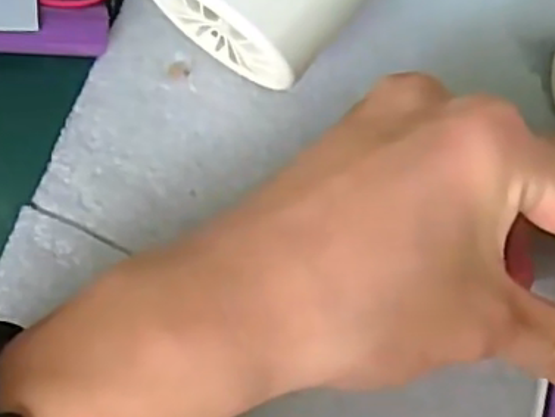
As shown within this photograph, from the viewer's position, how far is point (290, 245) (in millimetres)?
195

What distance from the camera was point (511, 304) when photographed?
220 millimetres

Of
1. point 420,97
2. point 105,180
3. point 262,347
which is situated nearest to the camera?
point 262,347

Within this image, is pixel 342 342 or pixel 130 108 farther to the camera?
pixel 130 108

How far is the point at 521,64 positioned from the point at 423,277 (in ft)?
0.359

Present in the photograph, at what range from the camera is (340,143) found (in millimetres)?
215

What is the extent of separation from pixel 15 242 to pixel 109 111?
1.98 inches

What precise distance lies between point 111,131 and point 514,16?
138mm

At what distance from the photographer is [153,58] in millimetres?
262

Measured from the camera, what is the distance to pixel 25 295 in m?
0.250

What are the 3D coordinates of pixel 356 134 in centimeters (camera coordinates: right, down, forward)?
(2.0, -1.9, 21.5)

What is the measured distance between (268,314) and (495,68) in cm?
13.3

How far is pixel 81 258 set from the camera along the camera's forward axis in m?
0.251

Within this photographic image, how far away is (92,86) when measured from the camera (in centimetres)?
25.9

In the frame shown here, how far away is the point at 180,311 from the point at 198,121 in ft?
0.286

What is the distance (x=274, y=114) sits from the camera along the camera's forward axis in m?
0.263

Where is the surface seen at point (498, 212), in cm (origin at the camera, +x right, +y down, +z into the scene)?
(5.3, 0.1, 20.7)

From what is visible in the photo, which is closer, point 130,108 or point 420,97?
point 420,97

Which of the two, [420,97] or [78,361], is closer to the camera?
[78,361]

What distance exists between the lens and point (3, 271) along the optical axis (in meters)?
0.250

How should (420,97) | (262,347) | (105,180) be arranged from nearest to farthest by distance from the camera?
(262,347) < (420,97) < (105,180)

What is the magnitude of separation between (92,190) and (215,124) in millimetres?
44

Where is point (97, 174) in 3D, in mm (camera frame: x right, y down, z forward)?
(-56, -11, 255)
